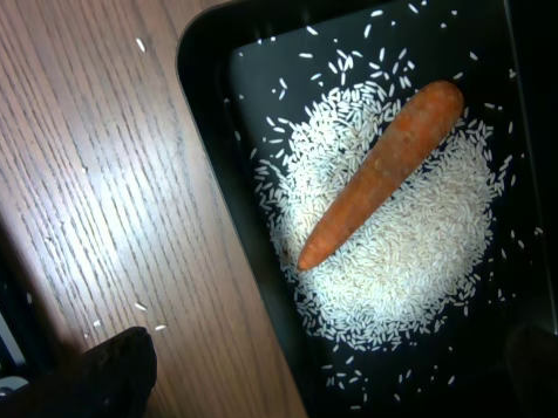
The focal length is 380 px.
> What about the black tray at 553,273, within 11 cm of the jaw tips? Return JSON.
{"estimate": false}
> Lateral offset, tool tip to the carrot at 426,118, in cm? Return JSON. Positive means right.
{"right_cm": 5.0}
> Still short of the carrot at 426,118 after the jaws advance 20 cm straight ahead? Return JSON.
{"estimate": false}
